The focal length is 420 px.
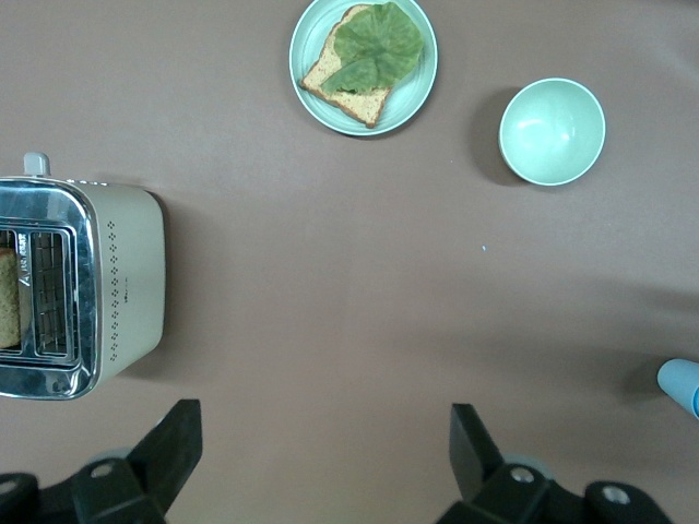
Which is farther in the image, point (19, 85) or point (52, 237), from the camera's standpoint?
point (19, 85)

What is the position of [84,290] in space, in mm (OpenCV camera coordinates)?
(-293, 26, 458)

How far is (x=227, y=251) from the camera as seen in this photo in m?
0.628

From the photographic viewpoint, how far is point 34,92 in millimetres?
604

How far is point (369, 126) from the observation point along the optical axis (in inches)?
22.94

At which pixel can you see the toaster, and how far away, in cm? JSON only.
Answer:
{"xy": [78, 289], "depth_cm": 45.8}

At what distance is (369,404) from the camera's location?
65.3 cm

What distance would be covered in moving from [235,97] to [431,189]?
308 millimetres

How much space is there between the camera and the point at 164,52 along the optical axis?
592 mm

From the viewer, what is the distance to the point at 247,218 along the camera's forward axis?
0.620 meters

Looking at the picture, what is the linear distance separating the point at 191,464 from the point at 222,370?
535mm

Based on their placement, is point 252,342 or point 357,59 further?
point 252,342

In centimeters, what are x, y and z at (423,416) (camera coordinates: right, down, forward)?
(10.9, 23.2, 65.3)

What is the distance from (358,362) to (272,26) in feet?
1.635

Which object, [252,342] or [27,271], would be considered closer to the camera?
[27,271]

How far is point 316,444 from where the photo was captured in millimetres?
664

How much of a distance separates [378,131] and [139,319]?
1.331 feet

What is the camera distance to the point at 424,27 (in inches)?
22.18
